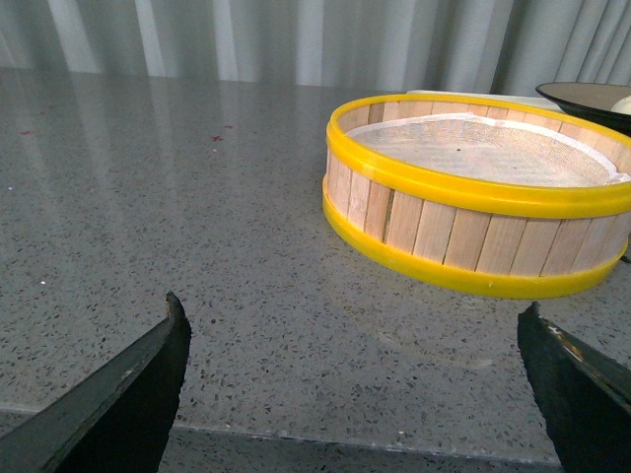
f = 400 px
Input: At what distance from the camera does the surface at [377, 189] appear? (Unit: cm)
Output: Close to 22.8 cm.
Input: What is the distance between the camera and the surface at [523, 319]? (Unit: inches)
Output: Its depth is about 3.9 in.
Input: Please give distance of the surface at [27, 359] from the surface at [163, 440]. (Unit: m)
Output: Straight line: 0.128 m.
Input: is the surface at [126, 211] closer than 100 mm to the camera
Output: Nope.
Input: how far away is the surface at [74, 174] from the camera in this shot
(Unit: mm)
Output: Around 348 mm.
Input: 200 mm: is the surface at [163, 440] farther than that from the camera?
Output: Nope.
